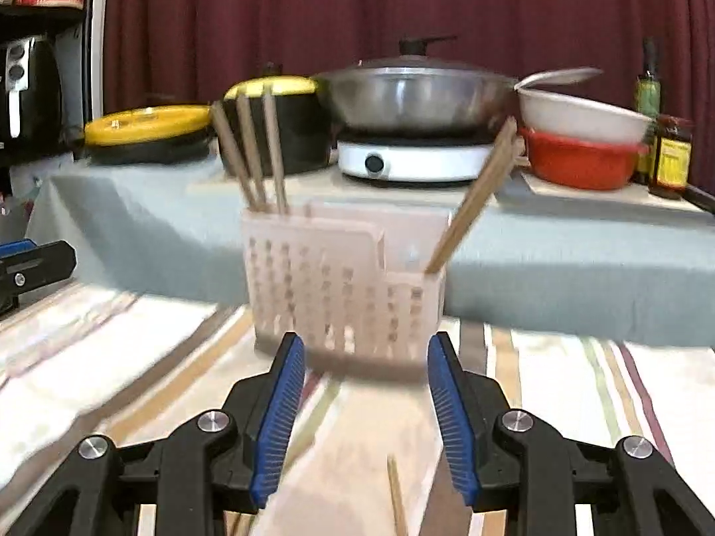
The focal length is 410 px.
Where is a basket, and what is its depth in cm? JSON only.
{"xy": [334, 273], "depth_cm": 33.9}
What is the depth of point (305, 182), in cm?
66.0
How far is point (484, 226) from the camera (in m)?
0.509
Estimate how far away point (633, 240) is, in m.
0.450
